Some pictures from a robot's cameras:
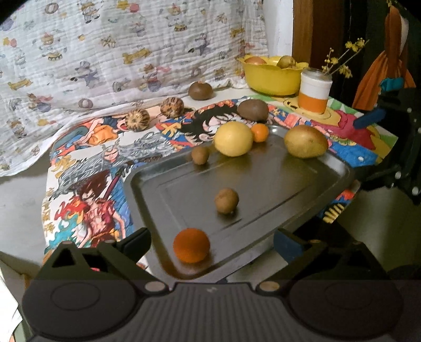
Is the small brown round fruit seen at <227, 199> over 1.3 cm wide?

yes

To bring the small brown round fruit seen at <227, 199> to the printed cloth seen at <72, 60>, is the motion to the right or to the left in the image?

left

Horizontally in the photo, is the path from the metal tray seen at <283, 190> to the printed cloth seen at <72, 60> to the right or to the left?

left

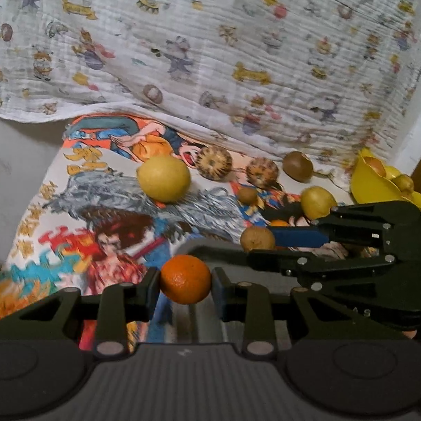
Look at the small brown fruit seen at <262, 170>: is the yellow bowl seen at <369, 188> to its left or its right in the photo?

right

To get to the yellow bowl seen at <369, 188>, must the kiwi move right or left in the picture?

right

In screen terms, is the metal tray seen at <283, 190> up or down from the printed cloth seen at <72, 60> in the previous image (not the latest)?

down

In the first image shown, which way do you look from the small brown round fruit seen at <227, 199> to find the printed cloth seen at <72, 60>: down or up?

up

